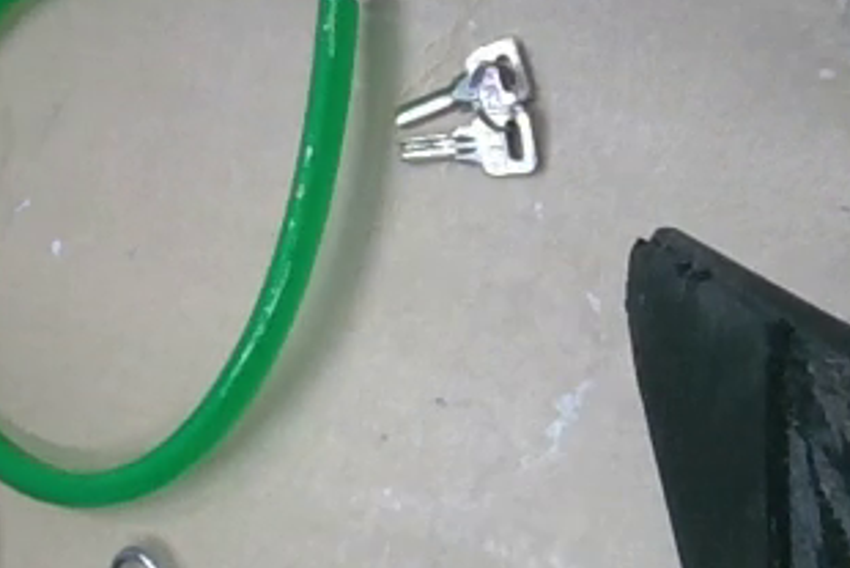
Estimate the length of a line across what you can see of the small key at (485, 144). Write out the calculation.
Real size ≈ 3.7 cm
Edge pixels: (401, 144), (533, 144)
Apparent size = 533 - 401 = 132 px
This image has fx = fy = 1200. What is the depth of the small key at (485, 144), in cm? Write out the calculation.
Distance = focal length * real size / apparent size = 1200 * 3.7 / 132 = 33.6 cm
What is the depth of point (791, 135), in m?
0.276
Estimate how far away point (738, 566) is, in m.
0.114
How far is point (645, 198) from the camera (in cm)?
29.5
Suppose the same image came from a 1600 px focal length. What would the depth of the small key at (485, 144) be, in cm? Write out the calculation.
Distance = focal length * real size / apparent size = 1600 * 3.7 / 132 = 44.8 cm
